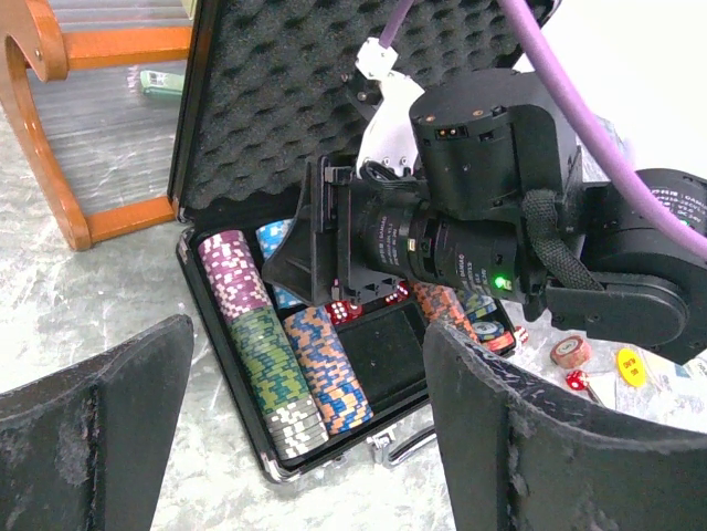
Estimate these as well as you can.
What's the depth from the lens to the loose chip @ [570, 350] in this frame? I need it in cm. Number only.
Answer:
55.0
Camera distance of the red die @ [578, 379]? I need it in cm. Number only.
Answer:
55.8
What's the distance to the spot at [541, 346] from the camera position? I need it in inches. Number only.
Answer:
22.4
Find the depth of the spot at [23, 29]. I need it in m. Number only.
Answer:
0.246
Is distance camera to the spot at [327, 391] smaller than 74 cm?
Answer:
Yes.
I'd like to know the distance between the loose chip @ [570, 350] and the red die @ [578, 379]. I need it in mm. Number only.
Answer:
39
